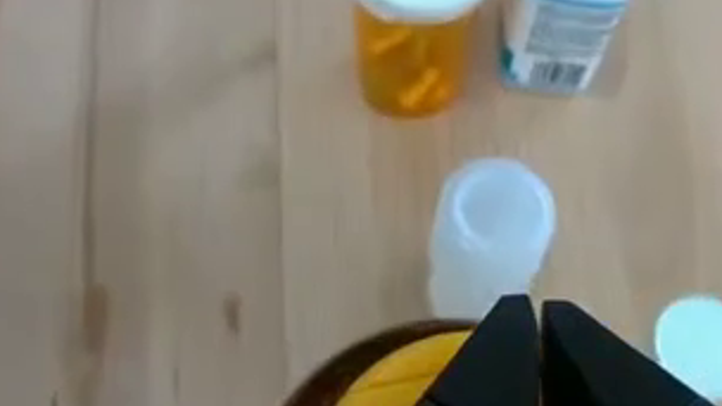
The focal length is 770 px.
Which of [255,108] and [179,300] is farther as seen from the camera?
[255,108]

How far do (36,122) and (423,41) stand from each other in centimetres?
29.0

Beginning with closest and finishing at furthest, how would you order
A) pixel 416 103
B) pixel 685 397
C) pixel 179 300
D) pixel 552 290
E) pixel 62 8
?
1. pixel 685 397
2. pixel 552 290
3. pixel 416 103
4. pixel 179 300
5. pixel 62 8

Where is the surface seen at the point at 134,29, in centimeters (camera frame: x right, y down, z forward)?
(-13.2, -10.3, 48.8)

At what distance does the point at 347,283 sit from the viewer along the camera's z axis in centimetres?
26.0

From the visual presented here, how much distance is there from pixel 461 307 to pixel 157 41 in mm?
313

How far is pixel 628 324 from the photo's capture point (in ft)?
0.82

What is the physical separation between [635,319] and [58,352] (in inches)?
11.11

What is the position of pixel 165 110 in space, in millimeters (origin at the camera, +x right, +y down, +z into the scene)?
(-109, -52, 463)

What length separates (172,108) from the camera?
464 millimetres

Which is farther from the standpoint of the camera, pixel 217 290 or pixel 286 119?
pixel 217 290

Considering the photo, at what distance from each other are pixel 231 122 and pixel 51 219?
0.350 ft

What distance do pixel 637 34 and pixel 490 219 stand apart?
0.15 m

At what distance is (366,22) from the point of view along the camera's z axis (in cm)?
24.9

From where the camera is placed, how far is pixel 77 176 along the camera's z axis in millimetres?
444

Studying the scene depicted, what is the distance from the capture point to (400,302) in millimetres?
256

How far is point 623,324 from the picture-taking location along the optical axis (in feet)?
0.82

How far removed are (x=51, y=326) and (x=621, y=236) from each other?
0.933 ft

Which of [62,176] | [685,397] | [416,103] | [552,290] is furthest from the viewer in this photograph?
[62,176]

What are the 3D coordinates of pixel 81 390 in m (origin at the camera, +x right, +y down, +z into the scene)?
(-0.131, 0.090, 0.392)

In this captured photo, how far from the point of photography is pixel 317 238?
26.7cm

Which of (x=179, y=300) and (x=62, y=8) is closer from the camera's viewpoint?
(x=179, y=300)

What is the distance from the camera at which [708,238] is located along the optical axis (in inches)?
10.40
